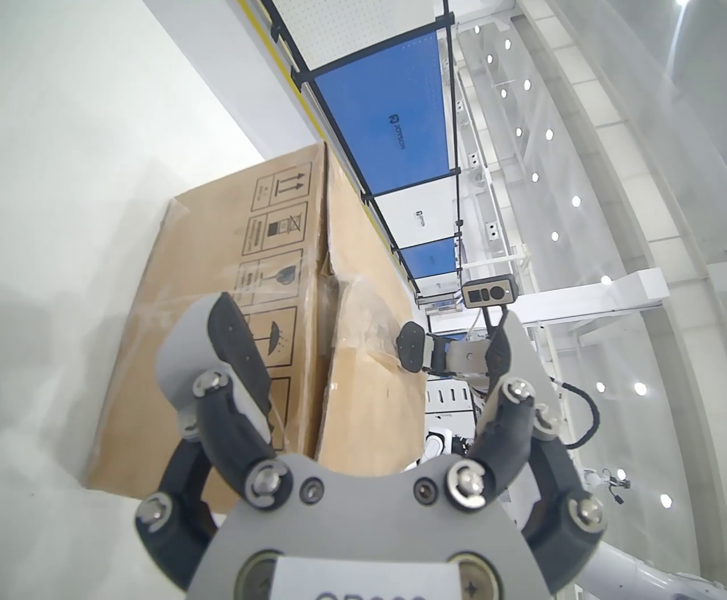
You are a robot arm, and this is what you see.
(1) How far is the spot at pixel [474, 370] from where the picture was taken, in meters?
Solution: 0.308 m
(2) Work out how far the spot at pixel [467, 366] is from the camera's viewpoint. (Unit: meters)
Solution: 0.314 m
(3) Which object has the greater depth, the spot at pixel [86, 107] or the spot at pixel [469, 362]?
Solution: The spot at pixel [469, 362]
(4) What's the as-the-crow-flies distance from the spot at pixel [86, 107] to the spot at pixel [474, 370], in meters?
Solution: 0.427 m
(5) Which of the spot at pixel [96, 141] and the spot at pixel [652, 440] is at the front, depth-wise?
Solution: The spot at pixel [96, 141]
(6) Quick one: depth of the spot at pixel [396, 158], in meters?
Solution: 2.462 m
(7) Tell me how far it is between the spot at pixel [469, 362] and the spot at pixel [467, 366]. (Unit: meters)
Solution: 0.006 m
